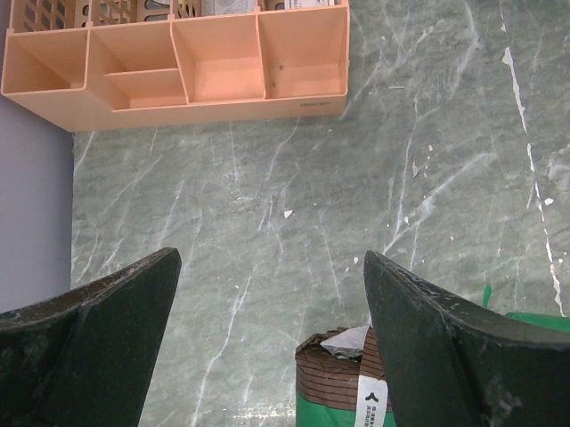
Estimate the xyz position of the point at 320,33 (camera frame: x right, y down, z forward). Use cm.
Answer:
(3.5, -17.9, 33.9)

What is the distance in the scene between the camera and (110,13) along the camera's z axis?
362 mm

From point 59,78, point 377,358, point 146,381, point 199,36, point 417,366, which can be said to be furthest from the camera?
point 59,78

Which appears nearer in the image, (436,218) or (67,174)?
(436,218)

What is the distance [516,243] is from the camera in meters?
0.349

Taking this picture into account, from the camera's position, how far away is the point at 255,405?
0.346 metres

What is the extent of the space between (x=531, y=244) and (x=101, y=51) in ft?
1.541

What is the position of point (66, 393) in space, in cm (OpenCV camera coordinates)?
(-4.8, 3.9, 7.6)

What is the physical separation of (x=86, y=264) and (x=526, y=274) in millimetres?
461

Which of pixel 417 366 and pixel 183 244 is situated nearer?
pixel 417 366

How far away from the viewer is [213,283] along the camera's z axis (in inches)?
14.48

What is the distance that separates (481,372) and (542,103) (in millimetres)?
420

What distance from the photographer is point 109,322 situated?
0.093 metres

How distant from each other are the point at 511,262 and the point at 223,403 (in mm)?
323

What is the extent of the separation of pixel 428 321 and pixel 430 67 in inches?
15.00

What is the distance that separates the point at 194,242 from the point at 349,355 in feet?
0.649

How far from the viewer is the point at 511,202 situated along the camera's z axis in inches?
14.02

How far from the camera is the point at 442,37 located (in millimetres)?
391

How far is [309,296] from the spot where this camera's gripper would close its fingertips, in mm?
220

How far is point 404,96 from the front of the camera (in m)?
0.383

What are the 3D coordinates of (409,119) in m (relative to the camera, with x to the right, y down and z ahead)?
(0.136, -0.105, 0.379)

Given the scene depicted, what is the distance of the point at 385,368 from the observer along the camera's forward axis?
11.9 centimetres

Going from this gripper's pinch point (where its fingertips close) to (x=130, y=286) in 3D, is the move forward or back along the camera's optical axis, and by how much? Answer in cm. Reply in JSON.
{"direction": "back", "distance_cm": 4.4}

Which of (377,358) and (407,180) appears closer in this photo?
(377,358)

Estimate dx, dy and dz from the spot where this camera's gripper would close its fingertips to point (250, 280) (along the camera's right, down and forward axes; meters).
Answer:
(-0.036, 0.049, 0.216)

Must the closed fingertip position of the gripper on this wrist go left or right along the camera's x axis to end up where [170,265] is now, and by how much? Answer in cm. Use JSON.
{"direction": "left", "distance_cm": 4.7}

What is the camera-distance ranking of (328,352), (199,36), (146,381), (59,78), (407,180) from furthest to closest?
(59,78), (407,180), (199,36), (328,352), (146,381)
